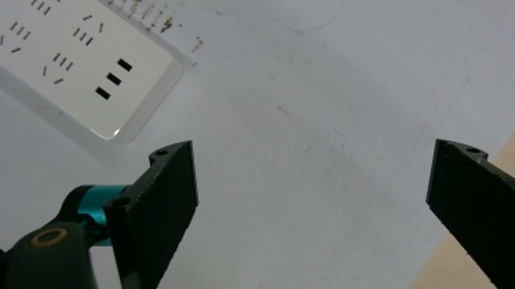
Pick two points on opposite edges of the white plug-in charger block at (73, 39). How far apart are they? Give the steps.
Actual span ≈ 8.7 cm
Opposite edges: (37, 90), (101, 2)
Apparent span = √((101 - 37)² + (90 - 2)²) = 109 px
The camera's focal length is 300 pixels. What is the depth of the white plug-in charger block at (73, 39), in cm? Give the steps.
Depth = focal length × actual span / apparent span = 300 × 8.7 / 109 = 23.9 cm
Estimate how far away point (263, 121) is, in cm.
26.8
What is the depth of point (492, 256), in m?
0.076
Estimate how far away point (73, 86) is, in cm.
23.6
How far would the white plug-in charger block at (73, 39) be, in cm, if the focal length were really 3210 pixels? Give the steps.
Depth = focal length × actual span / apparent span = 3210 × 8.7 / 109 = 256.2 cm
